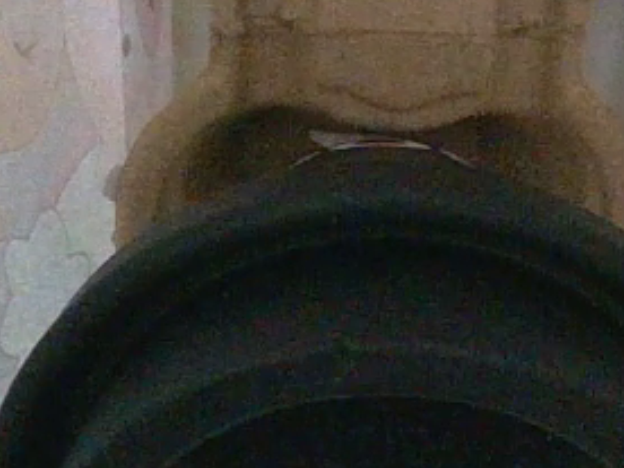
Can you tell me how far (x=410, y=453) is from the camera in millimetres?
71

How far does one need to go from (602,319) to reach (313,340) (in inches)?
1.21

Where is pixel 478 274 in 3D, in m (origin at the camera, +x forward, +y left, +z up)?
(0.080, -0.015, -0.004)

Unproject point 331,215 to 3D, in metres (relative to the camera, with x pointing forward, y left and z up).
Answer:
(0.081, -0.002, 0.002)

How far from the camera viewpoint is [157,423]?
0.070 metres

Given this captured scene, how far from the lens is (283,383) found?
0.068 m

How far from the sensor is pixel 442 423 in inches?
2.79

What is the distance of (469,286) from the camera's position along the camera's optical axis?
78 mm

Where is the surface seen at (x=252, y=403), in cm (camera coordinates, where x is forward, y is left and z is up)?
(6.8, 0.5, -1.3)

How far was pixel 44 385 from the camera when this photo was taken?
0.283 ft

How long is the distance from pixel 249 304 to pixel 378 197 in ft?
0.050

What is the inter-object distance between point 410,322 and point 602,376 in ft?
0.054

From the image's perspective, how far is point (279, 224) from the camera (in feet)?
0.268

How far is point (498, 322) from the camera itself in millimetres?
73

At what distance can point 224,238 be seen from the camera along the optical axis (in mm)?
82
